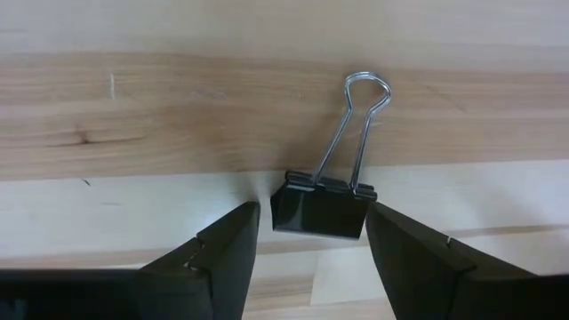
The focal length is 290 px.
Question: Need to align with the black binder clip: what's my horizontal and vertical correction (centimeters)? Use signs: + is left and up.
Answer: [-0.1, 0.6]

